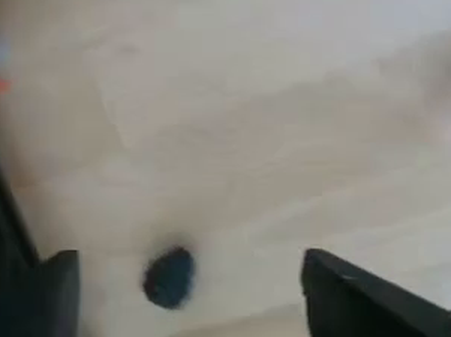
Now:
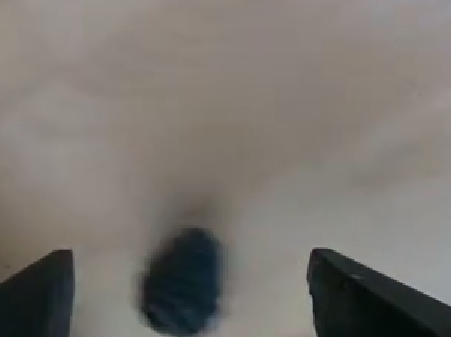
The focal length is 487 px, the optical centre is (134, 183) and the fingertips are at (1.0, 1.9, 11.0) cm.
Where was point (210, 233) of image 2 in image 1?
[186, 249]
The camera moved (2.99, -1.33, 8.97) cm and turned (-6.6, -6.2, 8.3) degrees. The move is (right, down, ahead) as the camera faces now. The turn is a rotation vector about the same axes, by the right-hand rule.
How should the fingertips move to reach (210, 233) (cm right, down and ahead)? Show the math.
Match in image 1: (186, 249)
Lens distortion: small
With the camera's turn undone = (186, 249) rotated by (6.6, 6.2, -8.3) degrees = (244, 181)
Parallax in y = 181 - 233 = -52 px
Pixels from centre = 181 - 183 = -2 px
Depth = (focal length * move down - pixels from centre * move ahead) / parallax = (487 * (-1.33) - (-2) * 8.97) / (-52) = (-647.71 - (-17.94)) / (-52) = -629.77 / (-52) = 12.1 cm
Right of the camera = (x - centre x) * depth / focal length = (210 - 134) * 12.1 / 487 = 1.9 cm
Down from the camera = (y - centre y) * depth / focal length = (233 - 183) * 12.1 / 487 = 1.2 cm
From the fingertips = (right, down, depth) - fingertips = (1.9, 1.2, 12.1) - (1.0, 1.9, 11.0) = (0.9, -0.7, 1.1) cm
Between the fingers? maybe
